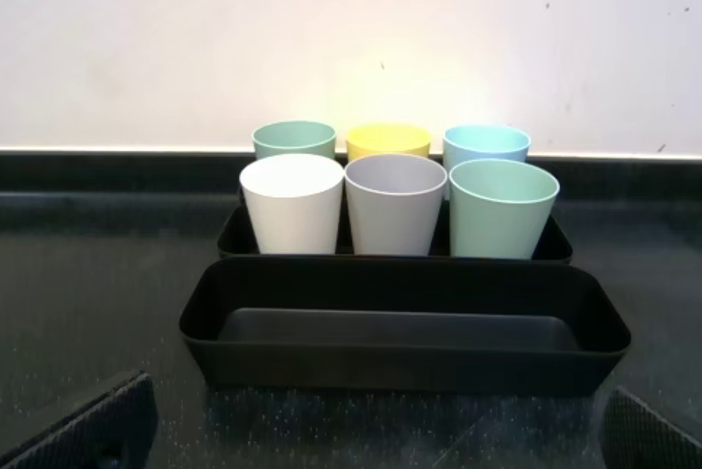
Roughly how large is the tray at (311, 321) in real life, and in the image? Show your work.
Actual span: about 26.5 cm
Edges: (182, 316), (628, 331)
Span in pixels = sqrt((628 - 182)^2 + (331 - 316)^2) = 446 px
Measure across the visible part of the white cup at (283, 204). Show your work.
Actual span: about 6.7 cm
Edges: (247, 204), (340, 204)
Span in pixels = 340 - 247 = 93 px
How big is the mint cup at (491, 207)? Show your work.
Actual span: about 6.5 cm
Edges: (451, 206), (550, 210)
Span in pixels = sqrt((550 - 451)^2 + (210 - 206)^2) = 99 px
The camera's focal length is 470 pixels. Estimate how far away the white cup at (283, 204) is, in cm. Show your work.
Depth = focal length * actual span / span in pixels = 470 * 6.7 / 93 = 33.9 cm
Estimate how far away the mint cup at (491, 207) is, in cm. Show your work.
Depth = focal length * actual span / span in pixels = 470 * 6.5 / 99 = 30.9 cm
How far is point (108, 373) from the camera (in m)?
0.30
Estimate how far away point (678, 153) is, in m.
0.47
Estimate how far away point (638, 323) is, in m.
0.34
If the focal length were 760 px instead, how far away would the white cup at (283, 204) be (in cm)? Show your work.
Depth = focal length * actual span / span in pixels = 760 * 6.7 / 93 = 54.8 cm
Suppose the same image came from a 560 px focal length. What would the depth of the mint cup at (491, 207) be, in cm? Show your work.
Depth = focal length * actual span / span in pixels = 560 * 6.5 / 99 = 36.8 cm
